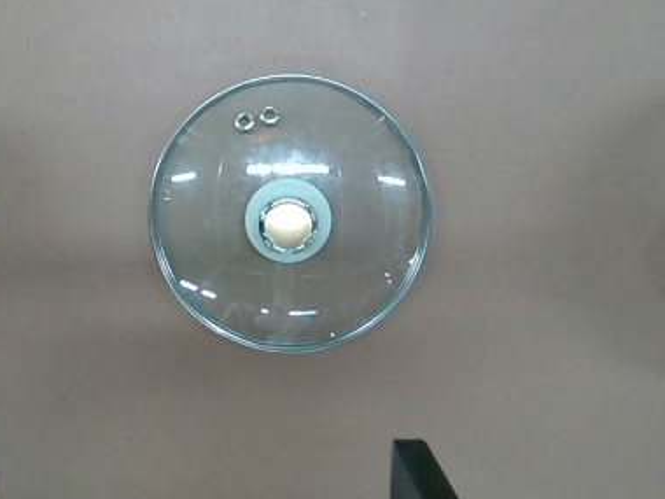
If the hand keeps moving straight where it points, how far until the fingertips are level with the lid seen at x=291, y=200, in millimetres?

~403mm

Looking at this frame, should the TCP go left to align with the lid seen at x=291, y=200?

nope

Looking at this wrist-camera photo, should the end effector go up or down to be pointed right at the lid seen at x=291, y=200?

up

